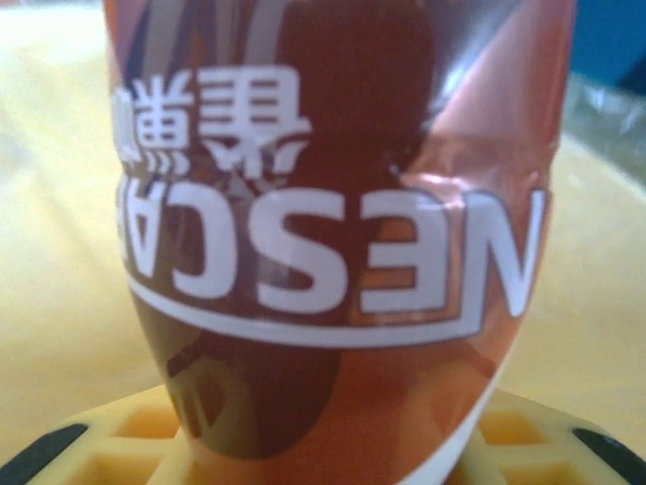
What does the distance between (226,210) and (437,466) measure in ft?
0.151

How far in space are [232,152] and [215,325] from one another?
2.2 centimetres

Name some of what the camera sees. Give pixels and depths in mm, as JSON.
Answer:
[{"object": "copper-red bottle", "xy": [333, 202], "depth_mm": 47}]

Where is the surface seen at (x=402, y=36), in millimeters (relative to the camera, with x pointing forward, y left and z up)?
(45, -9, 23)

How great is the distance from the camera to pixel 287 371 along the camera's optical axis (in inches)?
1.95

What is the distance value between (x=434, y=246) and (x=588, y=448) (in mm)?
40

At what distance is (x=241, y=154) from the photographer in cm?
4.9

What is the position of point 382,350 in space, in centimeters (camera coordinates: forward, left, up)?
(5.0, -0.8, -1.3)

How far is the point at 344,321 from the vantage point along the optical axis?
0.049 meters

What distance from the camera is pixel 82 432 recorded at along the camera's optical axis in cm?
6.2

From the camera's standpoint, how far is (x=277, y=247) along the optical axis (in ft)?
0.158

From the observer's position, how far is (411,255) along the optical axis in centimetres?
4.9

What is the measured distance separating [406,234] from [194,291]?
2.8 cm

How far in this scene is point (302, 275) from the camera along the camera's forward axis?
4.8 centimetres

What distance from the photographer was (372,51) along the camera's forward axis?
4.5 cm
